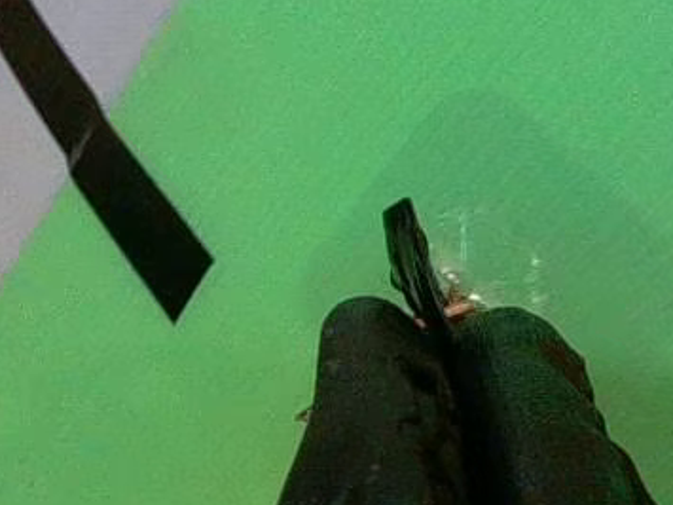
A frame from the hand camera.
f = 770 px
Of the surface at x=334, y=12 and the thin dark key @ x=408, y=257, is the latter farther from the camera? no
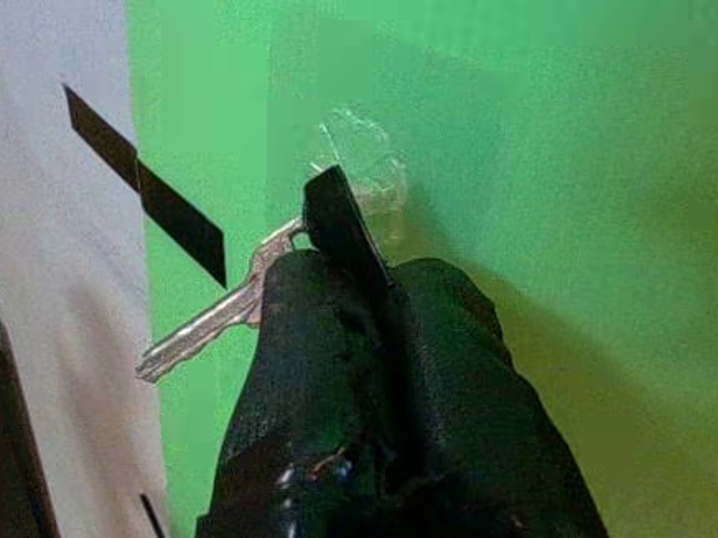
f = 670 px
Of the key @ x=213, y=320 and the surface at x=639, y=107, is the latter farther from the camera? no
